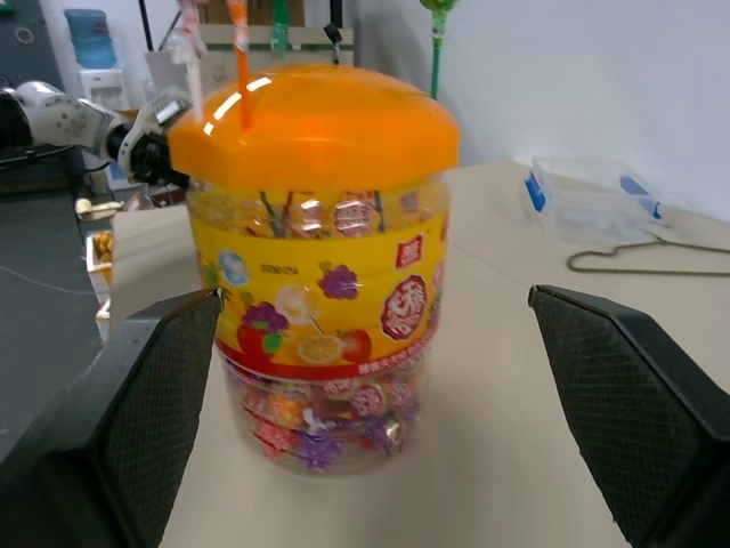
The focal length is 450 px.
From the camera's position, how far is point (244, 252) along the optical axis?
0.179 m

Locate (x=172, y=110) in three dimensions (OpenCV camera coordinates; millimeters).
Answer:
(-193, -168, 463)

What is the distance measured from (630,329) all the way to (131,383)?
76 mm

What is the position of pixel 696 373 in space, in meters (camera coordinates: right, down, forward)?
(0.048, 0.014, 0.063)

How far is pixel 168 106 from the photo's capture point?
18.21 inches

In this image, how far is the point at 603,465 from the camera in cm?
7.5

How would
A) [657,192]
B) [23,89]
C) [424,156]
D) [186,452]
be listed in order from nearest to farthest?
[186,452] → [424,156] → [23,89] → [657,192]

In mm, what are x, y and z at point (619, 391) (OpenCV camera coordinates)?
(41, 19, 71)

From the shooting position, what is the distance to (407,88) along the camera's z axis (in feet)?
0.632

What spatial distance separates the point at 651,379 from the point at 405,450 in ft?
0.802

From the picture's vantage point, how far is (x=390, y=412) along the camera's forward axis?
0.801 ft

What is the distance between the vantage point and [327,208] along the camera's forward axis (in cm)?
17.0

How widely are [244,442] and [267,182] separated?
0.209m

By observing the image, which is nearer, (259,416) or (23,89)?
(259,416)

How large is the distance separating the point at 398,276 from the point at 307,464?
141 mm

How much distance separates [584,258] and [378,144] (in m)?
0.450

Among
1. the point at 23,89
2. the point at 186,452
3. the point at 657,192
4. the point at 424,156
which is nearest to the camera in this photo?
the point at 186,452

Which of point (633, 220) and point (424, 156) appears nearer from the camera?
point (424, 156)

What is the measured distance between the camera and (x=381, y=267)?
18.5cm

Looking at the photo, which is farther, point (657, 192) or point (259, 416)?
point (657, 192)

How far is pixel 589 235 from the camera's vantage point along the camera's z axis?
1.932 ft

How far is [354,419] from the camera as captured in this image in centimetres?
23.6

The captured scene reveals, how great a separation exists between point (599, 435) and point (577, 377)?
11 mm
